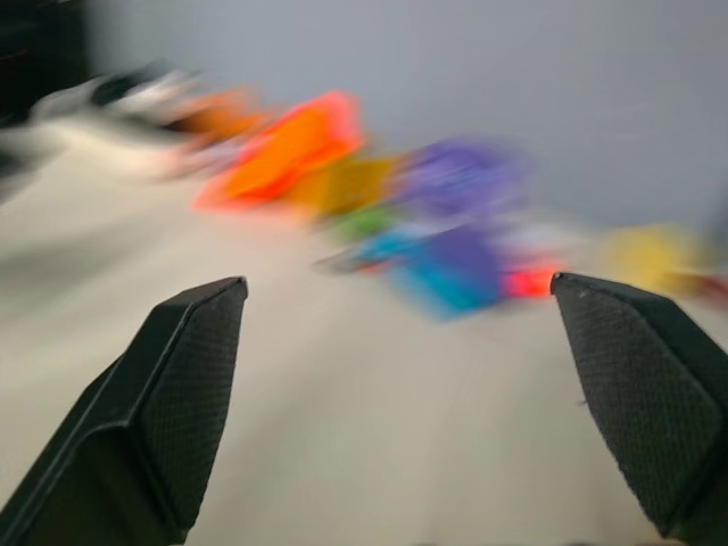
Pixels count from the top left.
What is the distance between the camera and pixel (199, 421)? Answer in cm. 7.3 cm
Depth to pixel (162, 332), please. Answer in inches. 2.7 in
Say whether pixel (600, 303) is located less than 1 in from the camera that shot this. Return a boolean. false
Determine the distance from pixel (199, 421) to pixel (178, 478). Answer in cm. 1.0 cm
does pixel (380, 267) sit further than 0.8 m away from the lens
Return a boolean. false
